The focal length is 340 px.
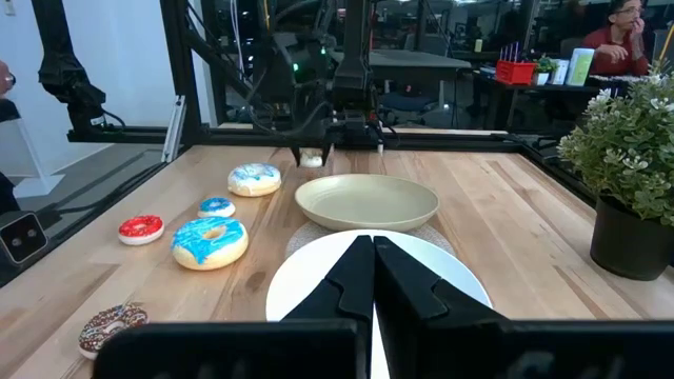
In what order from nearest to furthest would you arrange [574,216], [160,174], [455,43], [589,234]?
[589,234]
[574,216]
[160,174]
[455,43]

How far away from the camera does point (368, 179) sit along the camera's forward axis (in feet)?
1.813

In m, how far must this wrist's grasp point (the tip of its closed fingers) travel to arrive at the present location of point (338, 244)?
0.259

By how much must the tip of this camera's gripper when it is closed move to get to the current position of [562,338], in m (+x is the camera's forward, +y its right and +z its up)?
(-0.074, 0.012, 0.003)

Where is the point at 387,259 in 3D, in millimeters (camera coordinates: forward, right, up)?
(86, 11, -17)

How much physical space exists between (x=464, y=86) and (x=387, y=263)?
3.380 metres

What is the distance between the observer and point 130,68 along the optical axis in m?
2.848

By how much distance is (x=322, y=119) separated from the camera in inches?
20.51

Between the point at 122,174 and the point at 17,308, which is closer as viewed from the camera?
the point at 17,308

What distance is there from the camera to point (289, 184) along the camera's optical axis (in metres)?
0.586

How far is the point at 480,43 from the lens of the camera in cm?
324.9

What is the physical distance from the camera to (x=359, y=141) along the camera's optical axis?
754mm

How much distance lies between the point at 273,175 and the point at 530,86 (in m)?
2.390

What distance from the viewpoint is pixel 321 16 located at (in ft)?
1.570

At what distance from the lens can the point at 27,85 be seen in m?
2.235

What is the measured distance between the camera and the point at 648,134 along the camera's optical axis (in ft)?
1.014

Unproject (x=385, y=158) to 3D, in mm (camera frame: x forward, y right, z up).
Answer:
(714, 89, 68)

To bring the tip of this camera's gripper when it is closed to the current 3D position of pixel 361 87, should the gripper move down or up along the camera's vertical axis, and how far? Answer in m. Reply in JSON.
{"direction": "up", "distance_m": 0.178}

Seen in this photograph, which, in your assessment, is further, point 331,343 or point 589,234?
point 589,234

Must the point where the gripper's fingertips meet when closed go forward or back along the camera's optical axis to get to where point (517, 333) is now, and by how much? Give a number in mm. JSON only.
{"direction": "back", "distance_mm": 74}

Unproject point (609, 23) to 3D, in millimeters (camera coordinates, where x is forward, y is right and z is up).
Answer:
(2463, 1925, 1214)

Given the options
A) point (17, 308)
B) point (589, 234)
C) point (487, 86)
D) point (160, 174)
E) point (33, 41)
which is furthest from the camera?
point (487, 86)

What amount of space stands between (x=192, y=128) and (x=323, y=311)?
2.591 feet

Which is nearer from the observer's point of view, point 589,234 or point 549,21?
point 589,234

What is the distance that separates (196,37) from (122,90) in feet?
8.825

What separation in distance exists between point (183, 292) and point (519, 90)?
2.633 meters

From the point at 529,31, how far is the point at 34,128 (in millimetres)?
3973
